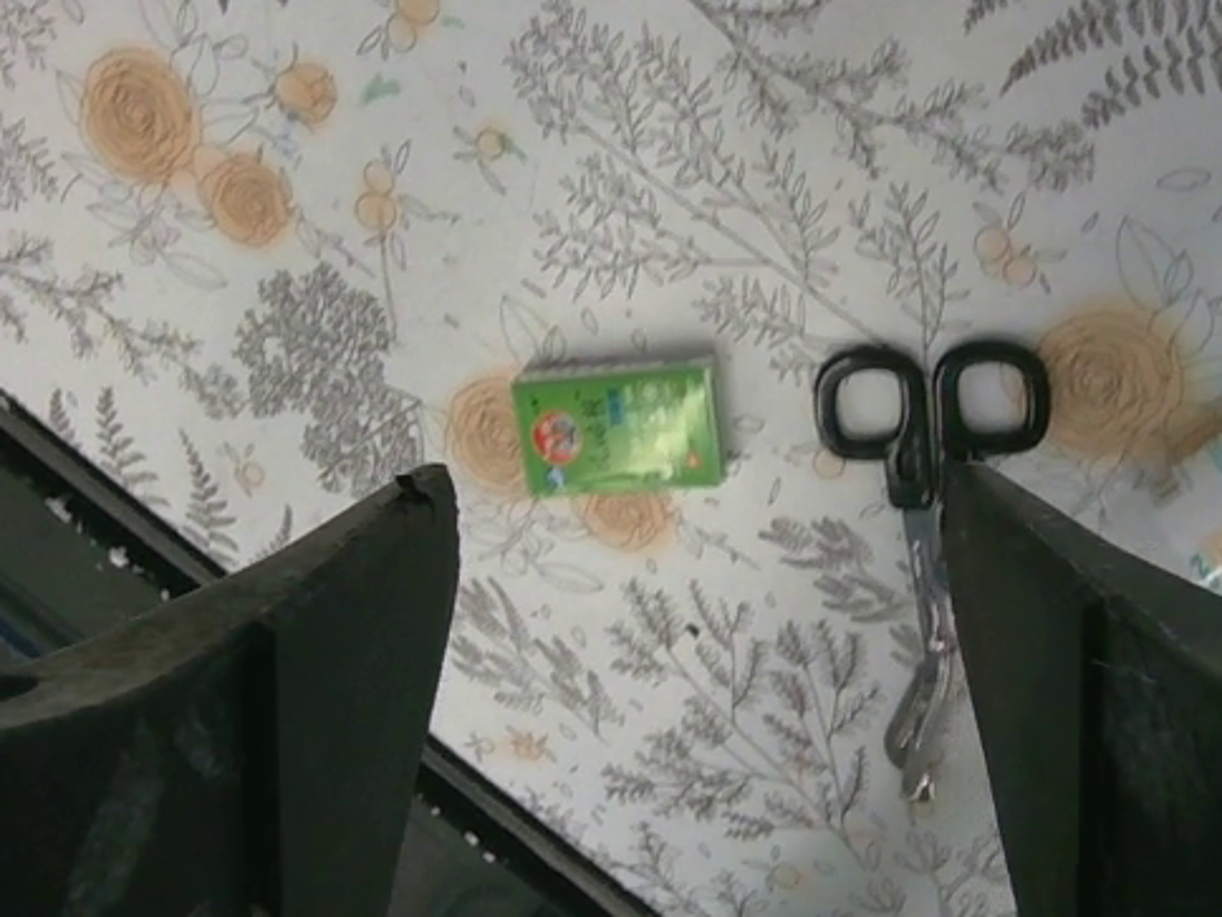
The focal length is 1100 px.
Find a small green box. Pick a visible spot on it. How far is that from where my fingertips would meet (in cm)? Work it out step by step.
Where the fingertips would meet: pixel (698, 485), depth ~ 14.9 cm
Small green box: pixel (617, 420), depth ~ 30.6 cm
Forward = object depth - fingertip depth = 30.6 - 14.9 = 15.7 cm
Right of the fingertips ~ -2.4 cm
Down from the fingertips ~ 0.1 cm
Straight-line distance = sqrt(forward**2 + right**2 + down**2) = sqrt(15.7**2 + (-2.4)**2 + 0.1**2) = 15.9 cm
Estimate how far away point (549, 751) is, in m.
0.36
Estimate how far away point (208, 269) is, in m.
0.34
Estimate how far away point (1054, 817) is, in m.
0.10
